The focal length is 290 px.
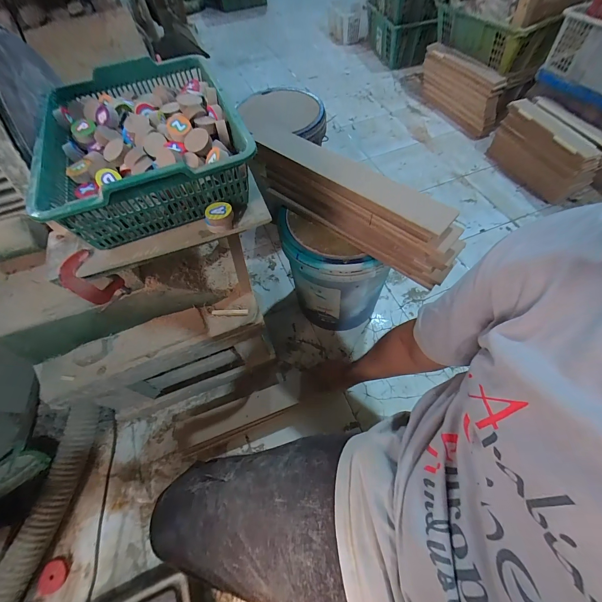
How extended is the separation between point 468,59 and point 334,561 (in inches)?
76.06

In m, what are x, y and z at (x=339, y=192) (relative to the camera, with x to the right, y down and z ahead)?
(0.073, -0.203, 0.540)

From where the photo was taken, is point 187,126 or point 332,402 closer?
point 187,126

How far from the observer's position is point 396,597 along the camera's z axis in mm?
284

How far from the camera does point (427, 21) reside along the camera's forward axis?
1686 millimetres

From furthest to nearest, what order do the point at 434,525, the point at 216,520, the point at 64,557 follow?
1. the point at 64,557
2. the point at 216,520
3. the point at 434,525

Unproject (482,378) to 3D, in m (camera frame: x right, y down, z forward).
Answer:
(0.160, 0.068, 0.253)

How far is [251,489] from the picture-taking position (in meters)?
0.408

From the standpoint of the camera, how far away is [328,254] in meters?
0.620

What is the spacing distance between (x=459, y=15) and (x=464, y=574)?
198.1 centimetres

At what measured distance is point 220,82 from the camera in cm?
203.2

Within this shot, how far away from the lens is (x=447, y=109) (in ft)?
4.924

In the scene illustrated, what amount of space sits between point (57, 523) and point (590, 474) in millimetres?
1049

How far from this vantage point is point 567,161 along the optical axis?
102.4cm

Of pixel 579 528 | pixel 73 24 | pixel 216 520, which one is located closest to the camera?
pixel 579 528

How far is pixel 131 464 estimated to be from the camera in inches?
30.60

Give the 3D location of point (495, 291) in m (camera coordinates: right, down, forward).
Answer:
(0.169, -0.008, 0.250)

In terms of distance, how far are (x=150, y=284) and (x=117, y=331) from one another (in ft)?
0.509

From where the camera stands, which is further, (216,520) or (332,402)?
(332,402)

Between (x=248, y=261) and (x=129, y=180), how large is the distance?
0.834 meters

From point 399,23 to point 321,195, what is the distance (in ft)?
6.292

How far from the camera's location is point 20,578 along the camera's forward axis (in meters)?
0.637

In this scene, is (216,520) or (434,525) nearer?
(434,525)
